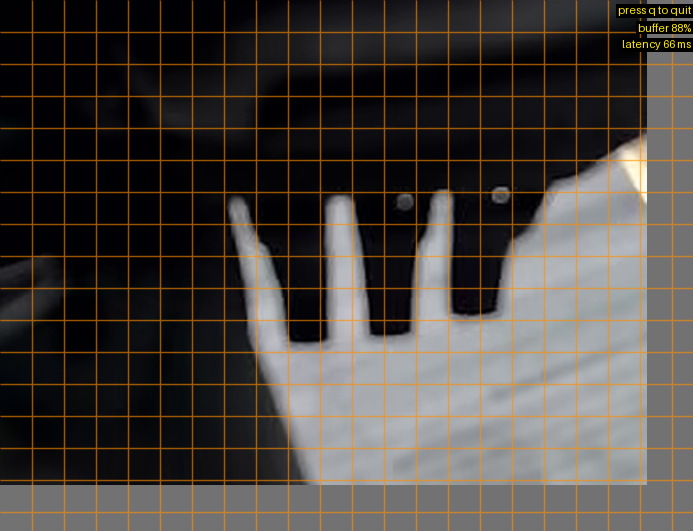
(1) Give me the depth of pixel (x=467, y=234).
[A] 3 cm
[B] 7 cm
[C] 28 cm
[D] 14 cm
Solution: [D] 14 cm
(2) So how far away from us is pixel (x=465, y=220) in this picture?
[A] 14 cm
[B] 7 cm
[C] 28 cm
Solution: [A] 14 cm
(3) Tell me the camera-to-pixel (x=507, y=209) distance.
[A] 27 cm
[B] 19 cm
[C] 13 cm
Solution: [C] 13 cm
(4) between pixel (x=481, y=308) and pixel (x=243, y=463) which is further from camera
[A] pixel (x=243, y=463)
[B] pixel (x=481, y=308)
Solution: [B] pixel (x=481, y=308)
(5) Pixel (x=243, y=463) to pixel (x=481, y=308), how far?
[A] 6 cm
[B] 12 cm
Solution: [B] 12 cm
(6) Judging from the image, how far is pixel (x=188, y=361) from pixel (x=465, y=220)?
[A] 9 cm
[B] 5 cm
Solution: [A] 9 cm
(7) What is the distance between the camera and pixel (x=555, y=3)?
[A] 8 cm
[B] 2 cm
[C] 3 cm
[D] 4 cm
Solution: [D] 4 cm
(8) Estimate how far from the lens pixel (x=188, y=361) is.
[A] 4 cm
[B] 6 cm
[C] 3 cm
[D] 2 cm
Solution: [B] 6 cm
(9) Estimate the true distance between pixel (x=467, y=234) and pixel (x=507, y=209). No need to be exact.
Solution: 1 cm
